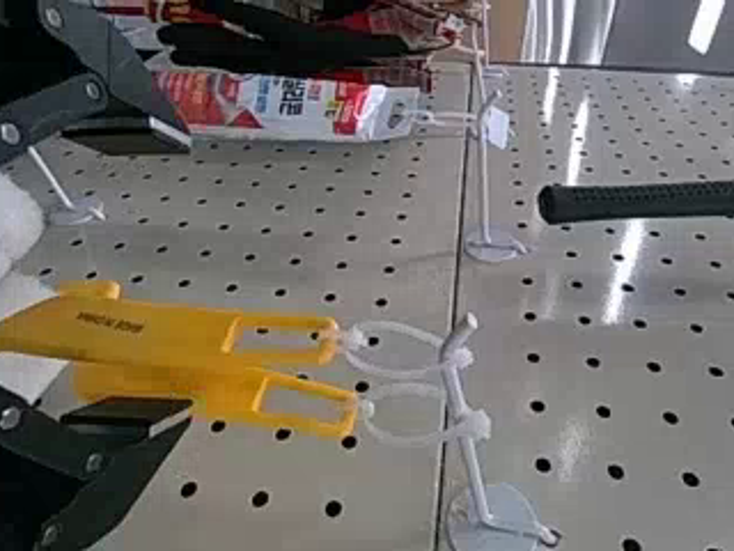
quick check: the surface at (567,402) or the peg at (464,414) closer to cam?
The peg at (464,414)

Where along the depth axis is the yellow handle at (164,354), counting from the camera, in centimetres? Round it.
14 centimetres

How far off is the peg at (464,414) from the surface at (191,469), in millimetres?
126 millimetres

